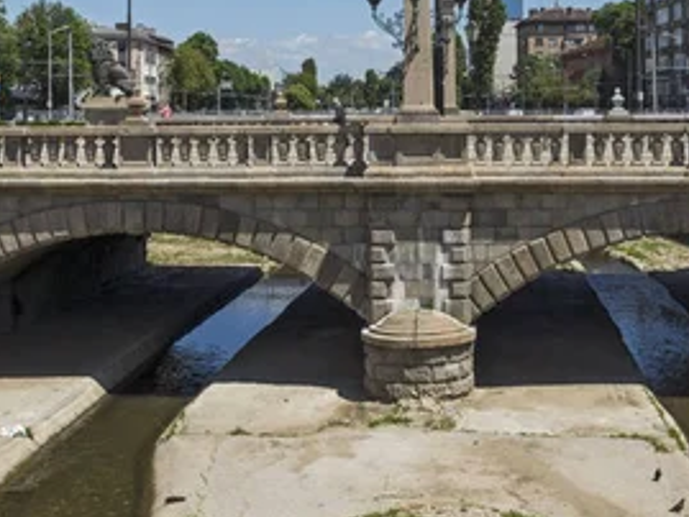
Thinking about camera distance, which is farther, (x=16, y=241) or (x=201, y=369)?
(x=201, y=369)

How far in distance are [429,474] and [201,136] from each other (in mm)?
7828

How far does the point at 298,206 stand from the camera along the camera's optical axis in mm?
20909

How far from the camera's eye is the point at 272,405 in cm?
2055

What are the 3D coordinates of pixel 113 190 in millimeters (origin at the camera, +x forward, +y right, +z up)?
(21214, -4107, 1225)

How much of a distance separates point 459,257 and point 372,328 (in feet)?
6.43

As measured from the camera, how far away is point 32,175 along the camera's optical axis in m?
21.4

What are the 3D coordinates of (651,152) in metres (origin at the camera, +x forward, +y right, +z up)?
(20.12, 5.35, 1.84)

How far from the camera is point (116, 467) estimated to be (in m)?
18.7

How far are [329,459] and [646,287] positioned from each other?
60.9 ft

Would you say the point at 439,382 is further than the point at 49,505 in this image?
Yes

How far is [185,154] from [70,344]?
6881mm

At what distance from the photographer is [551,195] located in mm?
20290

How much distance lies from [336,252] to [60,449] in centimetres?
564

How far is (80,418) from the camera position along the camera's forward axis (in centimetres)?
2136

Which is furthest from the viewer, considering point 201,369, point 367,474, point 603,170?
point 201,369

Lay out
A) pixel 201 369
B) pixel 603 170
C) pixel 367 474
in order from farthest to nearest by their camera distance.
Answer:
1. pixel 201 369
2. pixel 603 170
3. pixel 367 474

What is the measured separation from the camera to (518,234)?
2046cm

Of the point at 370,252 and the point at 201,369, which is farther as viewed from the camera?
the point at 201,369

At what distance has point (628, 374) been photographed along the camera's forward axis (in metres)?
21.9

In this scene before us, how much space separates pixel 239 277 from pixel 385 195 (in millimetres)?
16253

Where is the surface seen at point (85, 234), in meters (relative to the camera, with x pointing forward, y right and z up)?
(21.63, -4.68, 0.46)

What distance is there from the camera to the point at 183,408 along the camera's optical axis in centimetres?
2182
